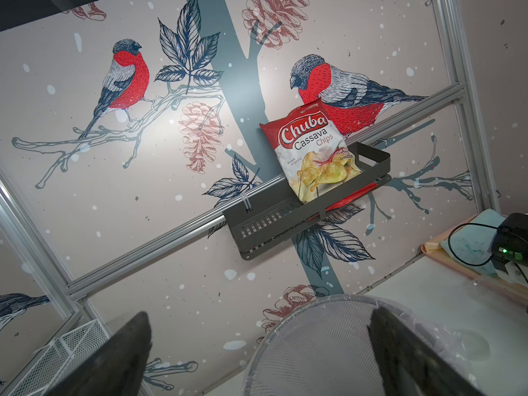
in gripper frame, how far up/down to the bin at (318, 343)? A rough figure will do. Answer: 11 inches down
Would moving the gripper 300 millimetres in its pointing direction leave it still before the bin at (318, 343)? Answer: No
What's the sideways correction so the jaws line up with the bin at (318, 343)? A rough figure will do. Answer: 4 inches right
